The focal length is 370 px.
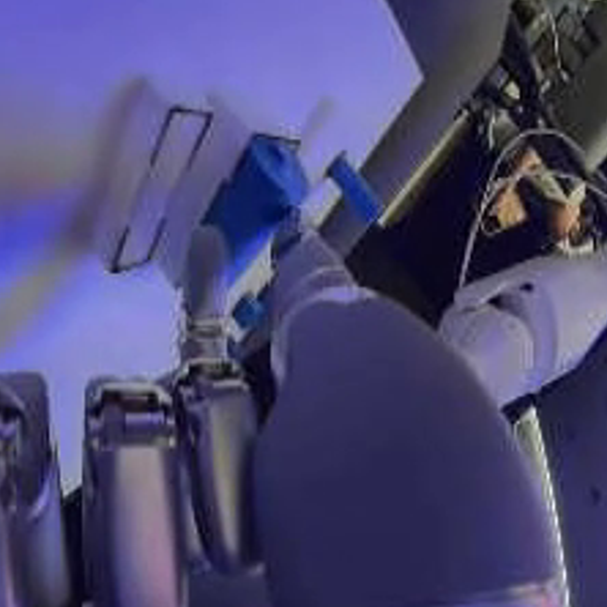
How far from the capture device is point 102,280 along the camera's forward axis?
0.135 meters

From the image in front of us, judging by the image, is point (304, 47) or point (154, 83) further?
point (304, 47)

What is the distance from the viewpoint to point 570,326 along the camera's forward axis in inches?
14.11

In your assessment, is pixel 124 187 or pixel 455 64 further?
pixel 455 64

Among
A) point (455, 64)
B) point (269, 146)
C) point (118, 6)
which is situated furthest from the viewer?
point (455, 64)

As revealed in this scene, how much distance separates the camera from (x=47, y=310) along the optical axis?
0.116m

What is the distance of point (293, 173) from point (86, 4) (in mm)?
90

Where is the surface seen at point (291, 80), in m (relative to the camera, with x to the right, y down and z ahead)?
(-0.004, -0.079, 0.153)

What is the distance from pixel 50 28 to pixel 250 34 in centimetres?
7.0

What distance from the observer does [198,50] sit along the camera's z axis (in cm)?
10.1

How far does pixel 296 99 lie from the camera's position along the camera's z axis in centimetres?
16.8

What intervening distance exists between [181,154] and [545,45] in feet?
5.083

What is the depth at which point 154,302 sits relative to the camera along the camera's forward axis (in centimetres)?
18.5

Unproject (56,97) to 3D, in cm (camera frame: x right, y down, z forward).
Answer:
(-5.9, -4.2, 7.2)

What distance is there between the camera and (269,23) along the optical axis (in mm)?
118

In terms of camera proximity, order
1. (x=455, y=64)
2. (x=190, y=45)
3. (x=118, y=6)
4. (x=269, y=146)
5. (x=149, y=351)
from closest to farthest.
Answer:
(x=118, y=6), (x=190, y=45), (x=269, y=146), (x=149, y=351), (x=455, y=64)

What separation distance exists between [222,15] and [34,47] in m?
0.058

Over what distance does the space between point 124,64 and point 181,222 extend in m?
0.056

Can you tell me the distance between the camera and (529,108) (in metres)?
0.647

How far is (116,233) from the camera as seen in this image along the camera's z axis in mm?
114

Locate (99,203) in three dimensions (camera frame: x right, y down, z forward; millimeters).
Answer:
(-66, -27, 108)

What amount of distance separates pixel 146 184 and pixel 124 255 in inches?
0.99

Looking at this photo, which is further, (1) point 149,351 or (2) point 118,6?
(1) point 149,351
